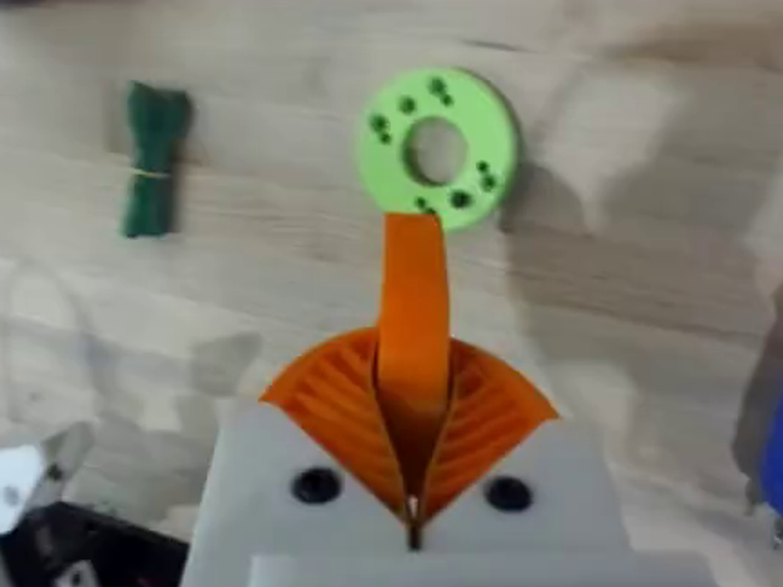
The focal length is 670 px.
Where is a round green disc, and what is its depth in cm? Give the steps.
Pixel: (431, 93)
Edge pixels: (358, 149), (516, 149)
Size in the image = 516 - 358 = 158 px
True size ≈ 8.8 cm
Distance from the camera = focal length · true size / size in the image = 670 · 8.8 / 158 = 37.3 cm
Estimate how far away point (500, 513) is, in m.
0.134
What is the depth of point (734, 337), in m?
0.360
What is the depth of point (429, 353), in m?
0.174
